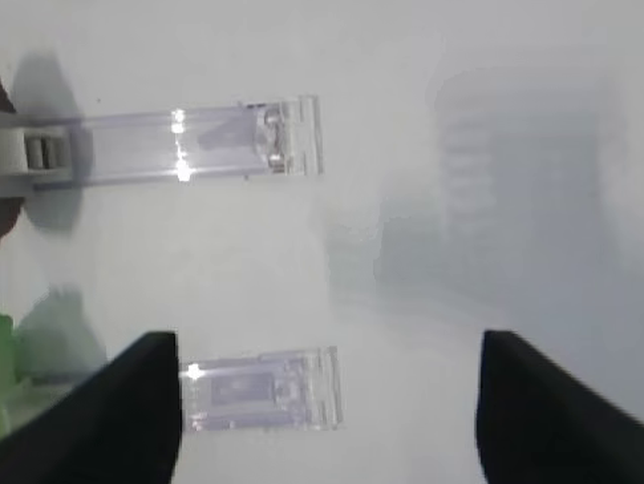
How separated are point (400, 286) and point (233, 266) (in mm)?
82

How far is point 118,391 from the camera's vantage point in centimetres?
9.4

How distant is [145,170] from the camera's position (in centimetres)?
31.5

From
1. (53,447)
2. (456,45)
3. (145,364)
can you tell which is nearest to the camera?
(53,447)

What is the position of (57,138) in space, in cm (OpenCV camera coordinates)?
(-12.3, -4.8, 30.6)

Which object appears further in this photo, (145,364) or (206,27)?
(206,27)

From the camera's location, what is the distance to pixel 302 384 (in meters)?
0.319

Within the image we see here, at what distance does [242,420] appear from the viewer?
322 millimetres

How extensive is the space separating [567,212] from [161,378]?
25.0 centimetres

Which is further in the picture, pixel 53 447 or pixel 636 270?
pixel 636 270

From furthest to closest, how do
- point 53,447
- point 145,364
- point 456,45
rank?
point 456,45, point 145,364, point 53,447

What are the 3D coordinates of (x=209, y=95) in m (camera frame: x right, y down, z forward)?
(-0.054, -0.070, 0.311)

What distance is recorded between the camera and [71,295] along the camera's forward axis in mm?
321

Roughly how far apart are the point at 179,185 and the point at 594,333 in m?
0.212

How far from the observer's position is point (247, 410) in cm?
32.1

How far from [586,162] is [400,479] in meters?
0.178

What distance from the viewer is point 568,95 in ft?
1.002

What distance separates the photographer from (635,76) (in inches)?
11.95

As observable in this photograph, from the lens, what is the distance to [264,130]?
0.311 metres

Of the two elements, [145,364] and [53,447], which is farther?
[145,364]

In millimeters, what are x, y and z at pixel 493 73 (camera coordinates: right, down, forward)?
(81, -79, 306)

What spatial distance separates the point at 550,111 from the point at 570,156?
0.023 m

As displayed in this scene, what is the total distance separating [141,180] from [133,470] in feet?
0.771
